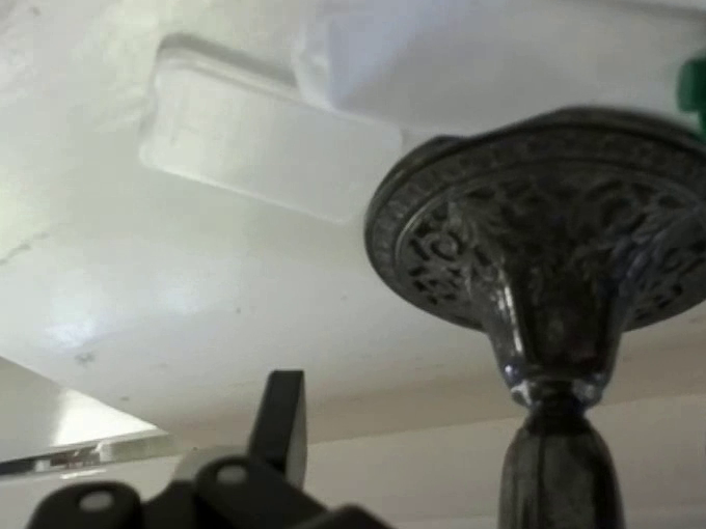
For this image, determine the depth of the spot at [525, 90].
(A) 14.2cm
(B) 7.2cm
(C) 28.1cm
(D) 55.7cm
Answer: A
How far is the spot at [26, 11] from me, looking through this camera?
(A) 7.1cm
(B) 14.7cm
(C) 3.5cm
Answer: B
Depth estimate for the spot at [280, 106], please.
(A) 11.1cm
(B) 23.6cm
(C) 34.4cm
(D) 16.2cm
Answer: D
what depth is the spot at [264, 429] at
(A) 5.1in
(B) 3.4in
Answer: A
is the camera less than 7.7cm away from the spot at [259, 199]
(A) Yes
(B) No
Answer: B
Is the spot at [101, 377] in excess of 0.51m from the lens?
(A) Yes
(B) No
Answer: B
